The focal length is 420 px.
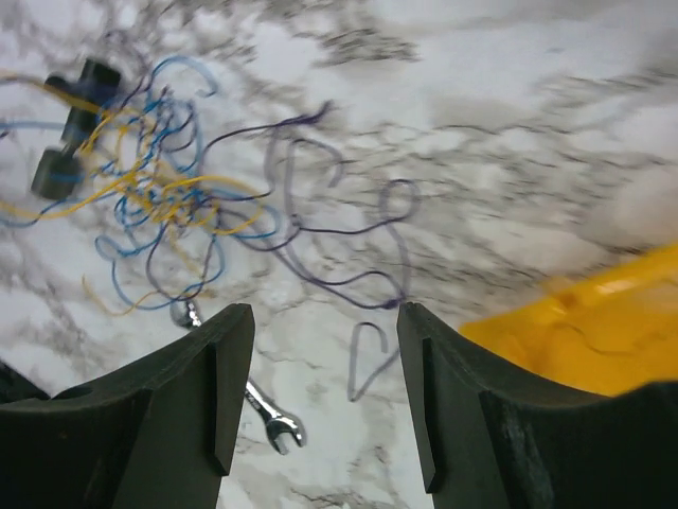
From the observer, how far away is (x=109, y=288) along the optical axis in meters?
0.368

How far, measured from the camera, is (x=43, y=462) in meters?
0.050

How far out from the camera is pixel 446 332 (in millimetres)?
109

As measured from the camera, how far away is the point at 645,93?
0.221 m

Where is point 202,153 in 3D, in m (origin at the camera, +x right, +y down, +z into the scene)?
(-0.109, -0.081, 0.326)

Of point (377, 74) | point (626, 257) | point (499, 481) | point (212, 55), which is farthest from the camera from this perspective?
point (212, 55)

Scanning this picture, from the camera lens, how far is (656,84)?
22.0 cm

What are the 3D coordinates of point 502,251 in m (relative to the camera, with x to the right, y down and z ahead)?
(0.097, -0.003, 0.250)

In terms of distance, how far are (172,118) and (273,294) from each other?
0.167 meters

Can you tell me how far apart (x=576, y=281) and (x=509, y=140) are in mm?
91

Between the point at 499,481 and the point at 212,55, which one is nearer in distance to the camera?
the point at 499,481

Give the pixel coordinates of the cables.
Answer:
(181,203)

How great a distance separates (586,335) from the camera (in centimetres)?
22.6

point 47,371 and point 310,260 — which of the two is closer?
point 310,260

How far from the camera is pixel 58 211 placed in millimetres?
387

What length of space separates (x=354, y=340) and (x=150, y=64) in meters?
0.279

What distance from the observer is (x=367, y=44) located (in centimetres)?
27.5

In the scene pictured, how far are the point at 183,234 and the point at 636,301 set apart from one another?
310 mm
